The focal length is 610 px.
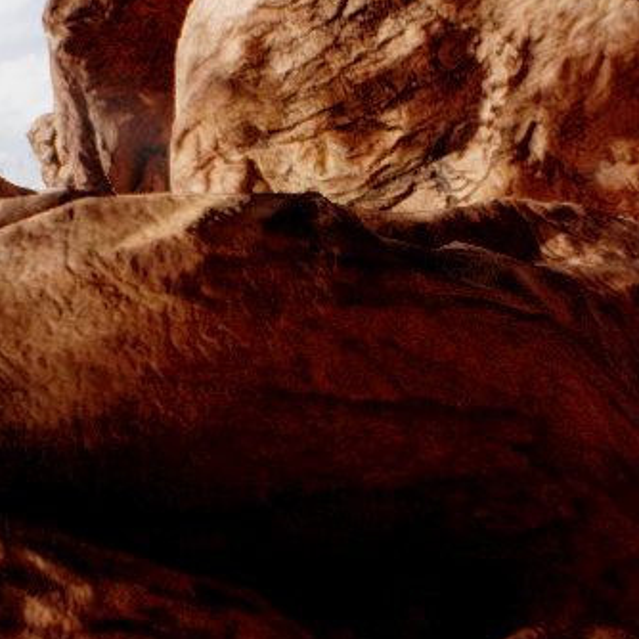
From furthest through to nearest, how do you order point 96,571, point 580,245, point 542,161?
point 542,161 > point 580,245 > point 96,571

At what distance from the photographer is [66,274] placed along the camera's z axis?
4.62 metres

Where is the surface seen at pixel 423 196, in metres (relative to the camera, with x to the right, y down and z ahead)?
(4.76, -5.36, 28.70)

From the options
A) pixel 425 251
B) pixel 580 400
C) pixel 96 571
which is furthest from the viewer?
pixel 425 251

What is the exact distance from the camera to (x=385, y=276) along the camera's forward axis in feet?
16.2

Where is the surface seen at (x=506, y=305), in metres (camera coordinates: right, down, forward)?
(1.70, -0.10, 5.60)

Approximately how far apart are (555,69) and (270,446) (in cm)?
2792

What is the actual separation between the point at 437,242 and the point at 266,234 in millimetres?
4680

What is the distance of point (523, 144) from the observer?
92.3ft

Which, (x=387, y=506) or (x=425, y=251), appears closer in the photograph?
(x=387, y=506)

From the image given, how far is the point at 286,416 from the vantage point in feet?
13.9

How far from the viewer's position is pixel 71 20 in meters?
48.8

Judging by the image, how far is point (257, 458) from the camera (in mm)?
4151

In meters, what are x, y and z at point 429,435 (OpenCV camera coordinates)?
(0.85, 0.91, 4.59)

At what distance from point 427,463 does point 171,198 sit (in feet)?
9.67

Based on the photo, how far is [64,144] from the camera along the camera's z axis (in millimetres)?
57698

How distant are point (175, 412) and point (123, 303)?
90cm

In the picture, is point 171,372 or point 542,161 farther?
point 542,161

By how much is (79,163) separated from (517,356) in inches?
2146

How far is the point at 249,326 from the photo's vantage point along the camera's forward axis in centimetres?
446

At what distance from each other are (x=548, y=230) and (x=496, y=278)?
386 cm

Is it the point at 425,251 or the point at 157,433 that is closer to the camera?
the point at 157,433

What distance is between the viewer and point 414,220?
9108mm
